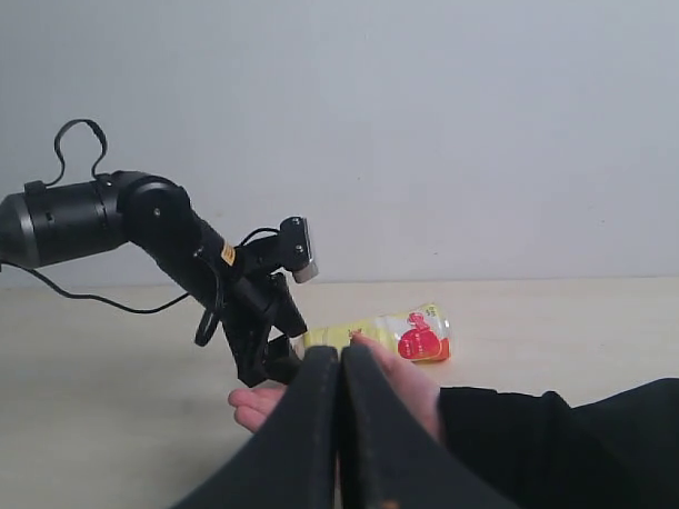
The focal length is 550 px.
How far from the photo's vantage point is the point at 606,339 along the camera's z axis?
62.6cm

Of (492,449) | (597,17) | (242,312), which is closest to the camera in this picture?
(492,449)

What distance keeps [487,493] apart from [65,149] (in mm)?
897

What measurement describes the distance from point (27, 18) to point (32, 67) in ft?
0.217

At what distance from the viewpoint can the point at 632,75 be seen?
24.21 inches

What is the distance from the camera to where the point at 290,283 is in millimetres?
866

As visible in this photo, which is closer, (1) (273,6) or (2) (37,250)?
(2) (37,250)

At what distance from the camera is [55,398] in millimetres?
684

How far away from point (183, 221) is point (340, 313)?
361mm

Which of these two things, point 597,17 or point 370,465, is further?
point 597,17

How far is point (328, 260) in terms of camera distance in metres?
0.832

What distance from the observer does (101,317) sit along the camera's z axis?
2.823ft

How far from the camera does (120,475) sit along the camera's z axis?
1.822 ft

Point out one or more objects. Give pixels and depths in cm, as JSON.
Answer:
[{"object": "pale wall", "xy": [427, 121], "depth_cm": 69.1}]

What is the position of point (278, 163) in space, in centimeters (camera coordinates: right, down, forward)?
(-8.6, -12.8, 76.7)

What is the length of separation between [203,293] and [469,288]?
1.382 ft

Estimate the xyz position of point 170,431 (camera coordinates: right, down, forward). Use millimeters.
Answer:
(-182, 191, 602)

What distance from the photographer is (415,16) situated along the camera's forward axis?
0.630 metres
